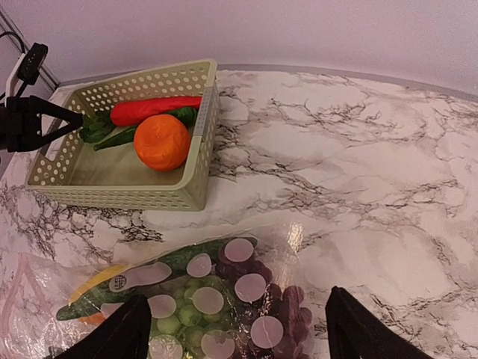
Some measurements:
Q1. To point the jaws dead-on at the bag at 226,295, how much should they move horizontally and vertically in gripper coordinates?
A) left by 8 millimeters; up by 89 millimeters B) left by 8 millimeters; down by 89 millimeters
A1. B

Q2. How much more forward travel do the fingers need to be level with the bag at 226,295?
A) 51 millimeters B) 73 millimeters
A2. B

